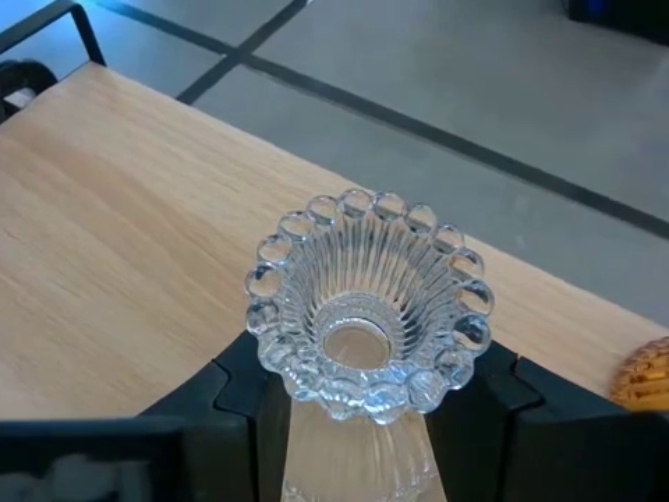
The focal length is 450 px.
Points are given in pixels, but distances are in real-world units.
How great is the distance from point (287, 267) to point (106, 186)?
14.2 cm

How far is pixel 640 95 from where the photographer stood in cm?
181.3

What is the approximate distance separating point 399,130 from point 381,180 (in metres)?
0.25

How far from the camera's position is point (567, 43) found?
1.97 metres

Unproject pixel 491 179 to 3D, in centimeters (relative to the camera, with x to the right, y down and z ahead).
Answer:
(52.6, -24.2, 154.0)

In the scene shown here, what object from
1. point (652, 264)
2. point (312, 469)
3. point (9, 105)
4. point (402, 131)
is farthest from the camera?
point (402, 131)

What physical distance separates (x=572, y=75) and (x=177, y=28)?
65.69 inches

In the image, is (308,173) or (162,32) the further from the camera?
(162,32)

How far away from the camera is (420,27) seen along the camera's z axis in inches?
78.85

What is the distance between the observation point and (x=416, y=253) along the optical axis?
8.8cm

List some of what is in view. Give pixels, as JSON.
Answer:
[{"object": "clear glass holder", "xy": [368, 314]}]

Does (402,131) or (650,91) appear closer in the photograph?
(402,131)

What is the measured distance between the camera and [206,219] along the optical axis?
183 millimetres

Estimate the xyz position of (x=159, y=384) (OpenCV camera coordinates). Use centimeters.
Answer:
(-5.8, 4.4, 14.8)

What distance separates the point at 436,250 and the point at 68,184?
0.17 meters

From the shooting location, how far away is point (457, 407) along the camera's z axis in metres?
0.08

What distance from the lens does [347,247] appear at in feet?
0.30

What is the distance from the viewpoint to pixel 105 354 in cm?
15.1
